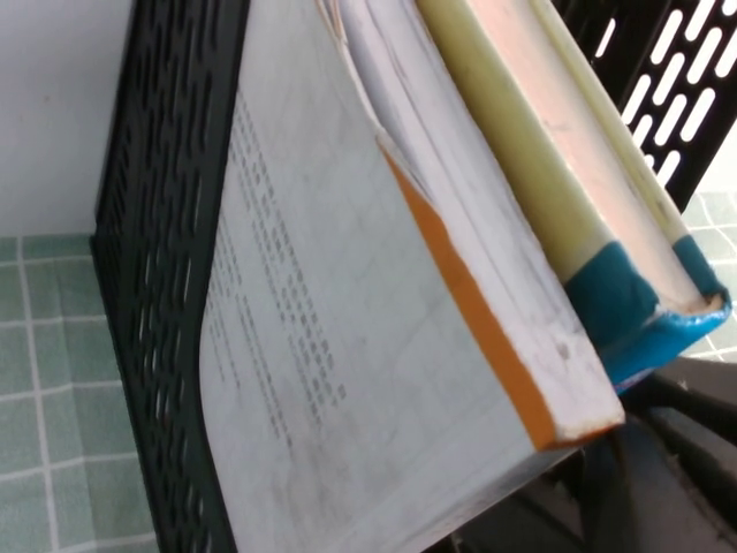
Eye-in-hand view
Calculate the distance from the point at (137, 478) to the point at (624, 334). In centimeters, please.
31.1

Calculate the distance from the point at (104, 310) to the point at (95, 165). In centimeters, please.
8.6

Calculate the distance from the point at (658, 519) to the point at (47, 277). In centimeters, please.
39.8

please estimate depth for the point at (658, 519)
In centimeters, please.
8.0

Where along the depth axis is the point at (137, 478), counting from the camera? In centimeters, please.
36.1

